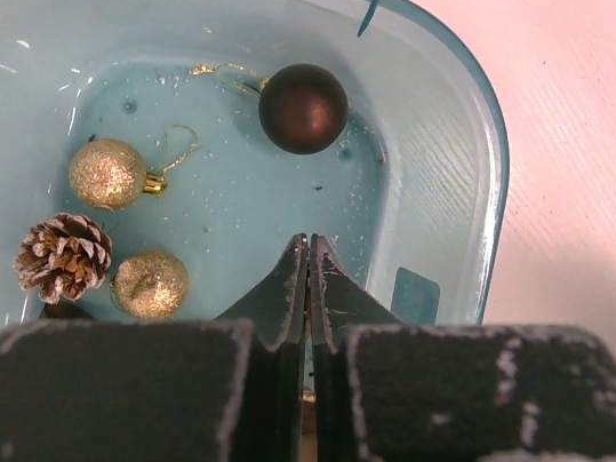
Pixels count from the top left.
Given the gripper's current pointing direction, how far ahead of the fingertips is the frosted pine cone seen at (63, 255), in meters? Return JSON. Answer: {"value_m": 0.035}
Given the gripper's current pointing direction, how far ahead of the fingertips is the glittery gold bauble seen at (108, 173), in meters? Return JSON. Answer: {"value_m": 0.070}
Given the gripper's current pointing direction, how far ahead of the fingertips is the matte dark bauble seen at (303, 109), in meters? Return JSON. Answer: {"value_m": 0.091}
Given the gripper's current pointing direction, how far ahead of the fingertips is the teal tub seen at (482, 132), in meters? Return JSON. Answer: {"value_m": 0.064}
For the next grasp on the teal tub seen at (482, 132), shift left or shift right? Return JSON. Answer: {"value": "right"}
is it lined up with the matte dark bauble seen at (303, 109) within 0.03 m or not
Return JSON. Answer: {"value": true}
